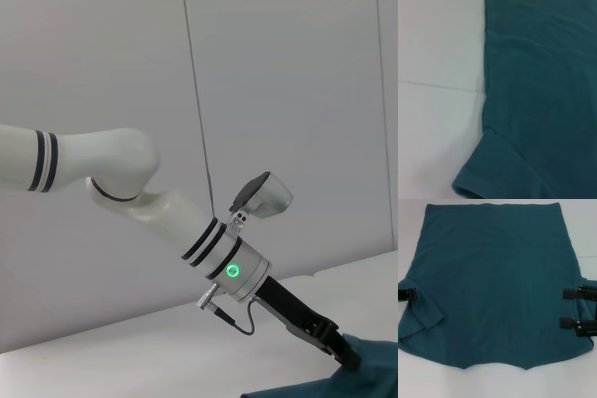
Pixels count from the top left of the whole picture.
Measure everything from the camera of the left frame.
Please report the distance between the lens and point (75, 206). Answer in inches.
32.1 inches

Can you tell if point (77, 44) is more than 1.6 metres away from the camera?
No

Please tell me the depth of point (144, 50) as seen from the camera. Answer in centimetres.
78.8 centimetres

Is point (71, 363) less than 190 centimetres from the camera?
Yes

